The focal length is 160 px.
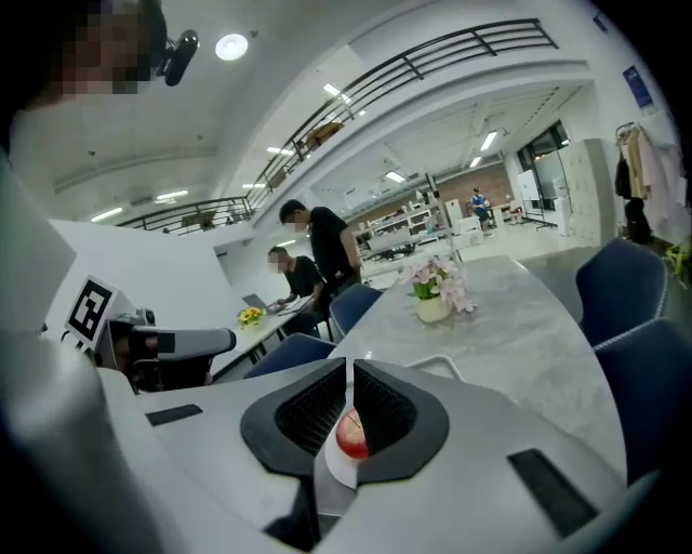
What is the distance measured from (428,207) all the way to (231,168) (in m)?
5.614

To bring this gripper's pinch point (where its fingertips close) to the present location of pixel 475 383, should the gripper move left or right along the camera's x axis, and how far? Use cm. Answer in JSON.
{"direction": "right", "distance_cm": 24.8}

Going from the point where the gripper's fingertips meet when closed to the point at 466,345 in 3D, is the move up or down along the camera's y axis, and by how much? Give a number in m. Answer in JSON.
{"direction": "down", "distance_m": 0.101}

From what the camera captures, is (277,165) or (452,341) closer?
(452,341)

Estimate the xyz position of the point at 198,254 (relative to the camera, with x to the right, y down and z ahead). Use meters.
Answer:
(-2.267, -0.397, 1.965)

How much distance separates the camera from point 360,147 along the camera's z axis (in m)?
2.107

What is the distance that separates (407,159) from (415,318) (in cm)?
429.8

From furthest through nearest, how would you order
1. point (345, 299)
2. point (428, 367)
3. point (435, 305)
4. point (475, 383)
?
point (345, 299) → point (435, 305) → point (428, 367) → point (475, 383)

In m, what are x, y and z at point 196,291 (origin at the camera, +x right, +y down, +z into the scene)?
(-2.056, 0.147, 1.754)

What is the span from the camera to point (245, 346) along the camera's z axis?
843 millimetres

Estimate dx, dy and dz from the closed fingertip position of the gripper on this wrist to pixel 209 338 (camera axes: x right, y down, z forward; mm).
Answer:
(-134, 6, 26)

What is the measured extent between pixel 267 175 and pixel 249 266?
2619 mm

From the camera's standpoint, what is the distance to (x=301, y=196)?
3154mm

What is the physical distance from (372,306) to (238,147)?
560.6 centimetres

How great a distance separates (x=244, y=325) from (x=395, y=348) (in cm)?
102.2

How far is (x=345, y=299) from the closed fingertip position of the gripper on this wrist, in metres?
0.716

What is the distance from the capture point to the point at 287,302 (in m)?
1.587

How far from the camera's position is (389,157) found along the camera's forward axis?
2.892 meters

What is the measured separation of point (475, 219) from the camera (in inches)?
149.87

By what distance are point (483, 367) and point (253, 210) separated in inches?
221.23

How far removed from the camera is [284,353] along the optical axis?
0.529 meters

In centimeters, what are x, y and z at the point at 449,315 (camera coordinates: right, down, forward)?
(31.7, 10.7, 45.4)

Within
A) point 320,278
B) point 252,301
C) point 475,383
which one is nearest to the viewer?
point 475,383

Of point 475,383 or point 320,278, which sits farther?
point 320,278

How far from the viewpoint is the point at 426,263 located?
1.499ft

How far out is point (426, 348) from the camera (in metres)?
0.379
